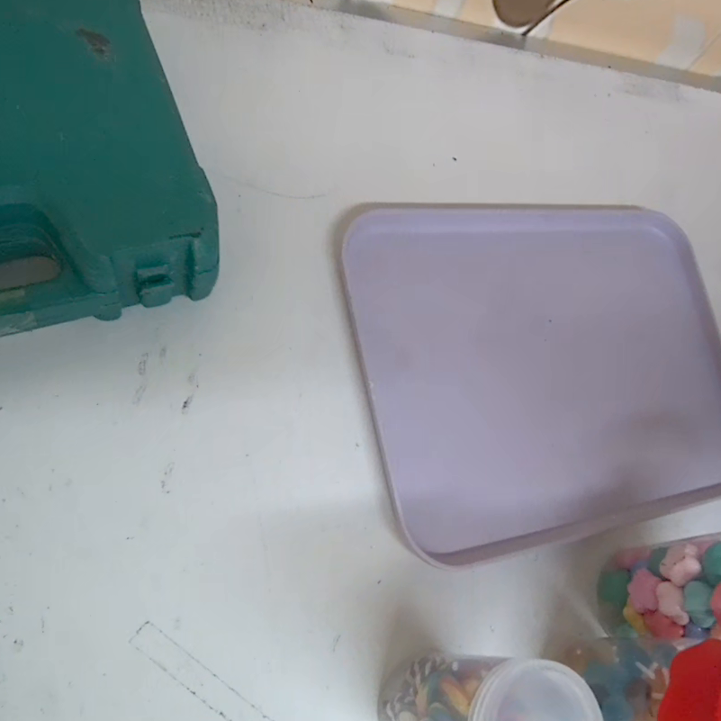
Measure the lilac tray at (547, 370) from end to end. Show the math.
Physical size ≈ 22.5 cm
Edge pixels: (509, 208), (589, 535)
Apparent size = √((589 − 509)² + (535 − 208)²) = 337 px
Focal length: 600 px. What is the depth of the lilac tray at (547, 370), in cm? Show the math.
Distance = focal length × physical size / apparent size = 600 × 22.5 / 337 = 40.1 cm
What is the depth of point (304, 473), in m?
0.342
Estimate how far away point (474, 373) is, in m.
0.399
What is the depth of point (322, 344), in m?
0.366
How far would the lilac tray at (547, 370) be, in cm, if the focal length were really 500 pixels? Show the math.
Distance = focal length × physical size / apparent size = 500 × 22.5 / 337 = 33.4 cm
